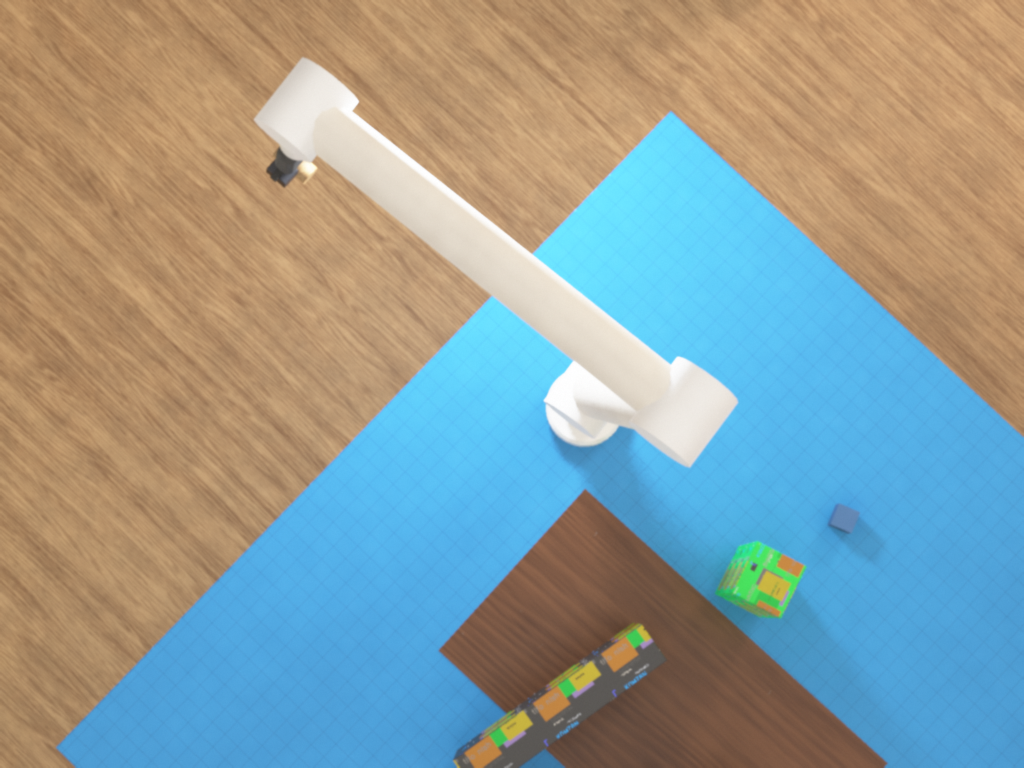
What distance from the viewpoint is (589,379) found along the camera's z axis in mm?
2363

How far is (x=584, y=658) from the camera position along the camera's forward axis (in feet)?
8.502

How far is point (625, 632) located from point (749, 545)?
0.193m

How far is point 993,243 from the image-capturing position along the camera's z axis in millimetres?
3471

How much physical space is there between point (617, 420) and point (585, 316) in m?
0.216

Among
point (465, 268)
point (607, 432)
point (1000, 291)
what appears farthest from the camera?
point (1000, 291)

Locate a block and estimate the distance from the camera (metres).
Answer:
(843, 518), 2.602 metres

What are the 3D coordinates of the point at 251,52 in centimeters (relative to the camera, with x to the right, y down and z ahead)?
(-46.6, -59.3, 351.1)

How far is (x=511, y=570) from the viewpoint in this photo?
2624 millimetres

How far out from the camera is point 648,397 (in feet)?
6.696

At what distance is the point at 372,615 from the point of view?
8.589 feet

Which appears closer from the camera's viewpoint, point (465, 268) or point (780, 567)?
point (465, 268)

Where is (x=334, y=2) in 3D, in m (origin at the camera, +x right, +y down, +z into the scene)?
(-0.318, -0.684, 3.521)

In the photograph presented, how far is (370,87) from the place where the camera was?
137.94 inches

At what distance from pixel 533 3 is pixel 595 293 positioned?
1.024m

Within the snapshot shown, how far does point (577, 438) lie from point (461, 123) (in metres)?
1.051

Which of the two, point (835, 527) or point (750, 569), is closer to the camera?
point (750, 569)

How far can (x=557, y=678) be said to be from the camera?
2576mm
